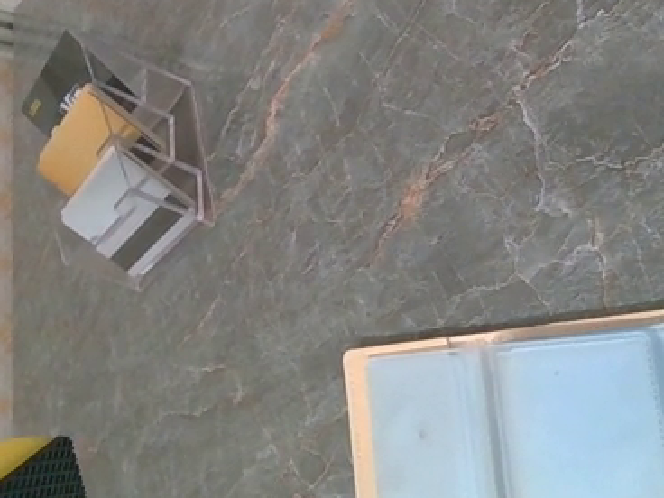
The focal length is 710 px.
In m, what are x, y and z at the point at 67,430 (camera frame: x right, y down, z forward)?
(-0.197, 0.136, 0.569)

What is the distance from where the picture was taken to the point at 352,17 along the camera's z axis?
0.311 m

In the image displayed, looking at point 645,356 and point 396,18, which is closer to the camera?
point 645,356

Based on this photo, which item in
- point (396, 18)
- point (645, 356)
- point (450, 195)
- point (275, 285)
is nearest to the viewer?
point (645, 356)

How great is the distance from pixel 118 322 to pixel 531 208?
351 millimetres

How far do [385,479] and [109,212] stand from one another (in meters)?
0.233

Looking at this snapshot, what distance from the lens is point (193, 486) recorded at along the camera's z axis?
0.411 metres

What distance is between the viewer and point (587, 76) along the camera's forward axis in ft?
0.702

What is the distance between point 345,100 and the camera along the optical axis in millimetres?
313

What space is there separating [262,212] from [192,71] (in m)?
0.122

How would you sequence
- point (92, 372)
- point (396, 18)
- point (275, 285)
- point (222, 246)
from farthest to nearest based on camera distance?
point (92, 372) > point (222, 246) > point (275, 285) > point (396, 18)

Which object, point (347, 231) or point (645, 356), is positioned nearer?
point (645, 356)

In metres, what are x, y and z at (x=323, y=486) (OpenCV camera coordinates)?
(-0.003, 0.103, 0.317)

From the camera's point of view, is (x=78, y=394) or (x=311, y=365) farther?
(x=78, y=394)

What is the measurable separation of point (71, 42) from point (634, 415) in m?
0.352

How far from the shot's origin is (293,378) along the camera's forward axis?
1.109 ft

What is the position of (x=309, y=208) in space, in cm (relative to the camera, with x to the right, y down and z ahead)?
(-1.0, -1.9, 33.2)

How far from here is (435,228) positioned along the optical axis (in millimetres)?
266

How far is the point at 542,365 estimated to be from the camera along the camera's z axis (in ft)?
0.717

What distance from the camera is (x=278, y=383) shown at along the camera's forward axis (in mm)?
348

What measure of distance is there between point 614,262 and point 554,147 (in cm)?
4.4

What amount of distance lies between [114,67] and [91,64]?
0.012 m

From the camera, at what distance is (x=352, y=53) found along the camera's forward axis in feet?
1.018
